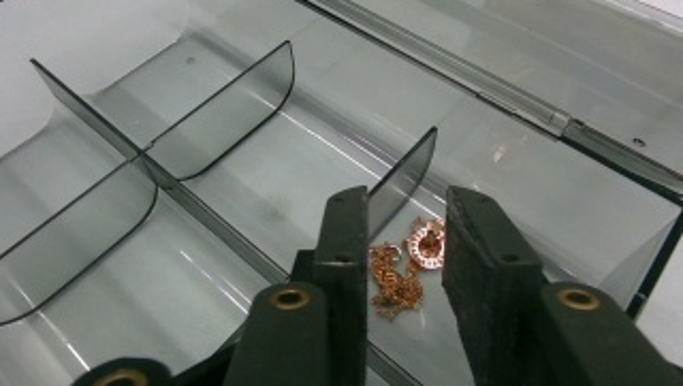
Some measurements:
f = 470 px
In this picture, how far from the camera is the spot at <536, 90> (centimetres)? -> about 16.7 cm
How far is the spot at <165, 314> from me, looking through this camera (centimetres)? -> about 13.0 cm
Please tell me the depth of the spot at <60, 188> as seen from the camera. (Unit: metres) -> about 0.156 m
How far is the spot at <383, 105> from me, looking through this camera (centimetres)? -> about 15.2 cm
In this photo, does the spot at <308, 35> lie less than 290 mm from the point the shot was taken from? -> yes
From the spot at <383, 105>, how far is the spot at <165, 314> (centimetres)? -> about 9.1 cm
